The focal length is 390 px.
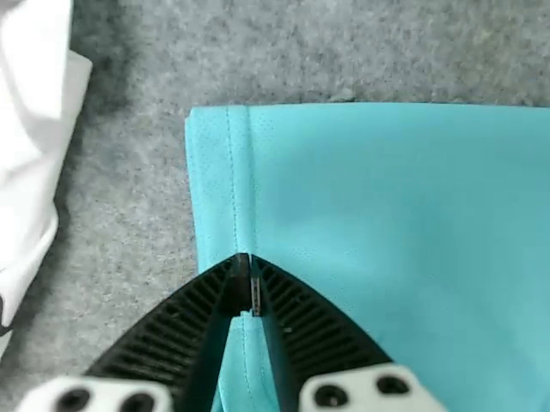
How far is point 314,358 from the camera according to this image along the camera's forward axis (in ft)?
0.28

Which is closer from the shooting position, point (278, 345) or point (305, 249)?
point (278, 345)

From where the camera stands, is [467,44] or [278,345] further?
[467,44]

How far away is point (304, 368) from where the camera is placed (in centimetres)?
8.2

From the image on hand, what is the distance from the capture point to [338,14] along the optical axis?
0.13 metres

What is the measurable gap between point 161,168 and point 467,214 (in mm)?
114

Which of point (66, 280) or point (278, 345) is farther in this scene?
point (66, 280)

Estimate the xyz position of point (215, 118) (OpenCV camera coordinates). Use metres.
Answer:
(-0.016, -0.027, 0.130)

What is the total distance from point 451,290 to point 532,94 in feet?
0.26

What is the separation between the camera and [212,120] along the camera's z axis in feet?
0.42

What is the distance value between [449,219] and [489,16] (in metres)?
0.07

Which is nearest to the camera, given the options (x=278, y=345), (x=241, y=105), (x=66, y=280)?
(x=278, y=345)

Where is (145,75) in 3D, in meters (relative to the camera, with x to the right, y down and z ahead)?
(-0.041, -0.044, 0.136)

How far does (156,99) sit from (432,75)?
0.320ft

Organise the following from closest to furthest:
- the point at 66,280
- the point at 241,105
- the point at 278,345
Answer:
1. the point at 278,345
2. the point at 241,105
3. the point at 66,280

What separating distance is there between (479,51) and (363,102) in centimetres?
4.5

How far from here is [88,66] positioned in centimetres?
13.1

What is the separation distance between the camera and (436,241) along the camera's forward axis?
147 millimetres

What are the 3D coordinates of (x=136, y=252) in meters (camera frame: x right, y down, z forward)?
(-0.052, 0.021, 0.158)

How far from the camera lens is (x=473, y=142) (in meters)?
0.14

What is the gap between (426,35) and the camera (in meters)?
0.13

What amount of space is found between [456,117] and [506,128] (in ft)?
0.06

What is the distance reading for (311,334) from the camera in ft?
0.30
